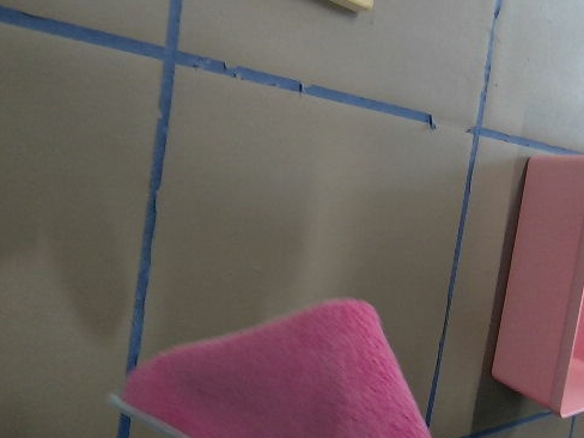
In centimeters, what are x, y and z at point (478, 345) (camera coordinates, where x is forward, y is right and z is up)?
(73.6, 24.3, -16.5)

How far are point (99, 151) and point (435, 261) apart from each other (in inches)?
16.14

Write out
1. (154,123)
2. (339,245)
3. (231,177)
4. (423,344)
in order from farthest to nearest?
(423,344), (339,245), (231,177), (154,123)

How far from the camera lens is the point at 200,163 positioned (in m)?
0.445

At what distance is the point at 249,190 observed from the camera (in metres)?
0.478

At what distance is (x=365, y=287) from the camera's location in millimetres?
588

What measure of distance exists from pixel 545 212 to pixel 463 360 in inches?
8.47

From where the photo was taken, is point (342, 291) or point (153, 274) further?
point (342, 291)

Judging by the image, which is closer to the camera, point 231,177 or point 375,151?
point 231,177

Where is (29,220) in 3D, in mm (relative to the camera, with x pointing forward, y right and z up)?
(373, -178, -1)

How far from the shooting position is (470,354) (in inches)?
28.73

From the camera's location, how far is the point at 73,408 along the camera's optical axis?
16.39 inches

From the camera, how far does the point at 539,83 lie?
724mm

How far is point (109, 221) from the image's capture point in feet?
1.337

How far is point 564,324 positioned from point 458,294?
129mm

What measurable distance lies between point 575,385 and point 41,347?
0.714m

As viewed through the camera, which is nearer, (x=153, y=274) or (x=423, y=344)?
(x=153, y=274)

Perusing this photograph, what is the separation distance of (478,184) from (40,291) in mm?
504

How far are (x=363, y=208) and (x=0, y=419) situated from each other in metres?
0.362

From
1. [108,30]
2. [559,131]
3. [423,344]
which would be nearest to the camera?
[108,30]

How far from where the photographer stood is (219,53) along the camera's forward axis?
0.438 m

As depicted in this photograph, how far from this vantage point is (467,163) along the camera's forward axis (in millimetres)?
658

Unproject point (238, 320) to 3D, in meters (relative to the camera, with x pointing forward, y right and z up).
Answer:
(0.495, -0.047, -0.090)
